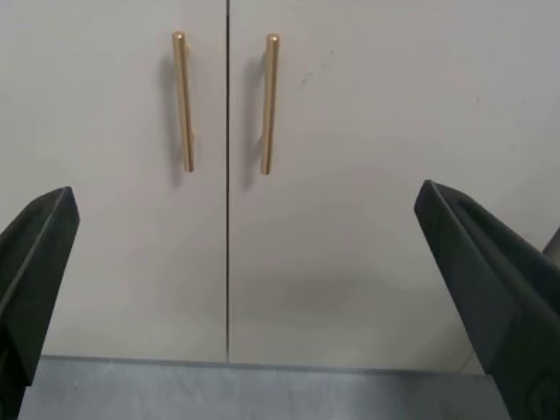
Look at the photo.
Need the camera-distance difference: the spot at (289, 270) minus the spot at (234, 92).
Answer:
About 171 mm
Estimate the camera's range to the spot at (183, 180).
Answer:
About 485 mm
In this picture, how far from the camera is the spot at (542, 53)?
Answer:
About 420 mm
How far is the spot at (400, 221) from me, looking through this camera?
Answer:
About 545 mm
Give me the range from the camera to the spot at (505, 111).
Answer:
About 457 mm
The spot at (345, 323) — depth?
Answer:
About 677 mm
Kindly provide the distance between the spot at (234, 92) and the spot at (183, 180).
Answer:
About 116 mm
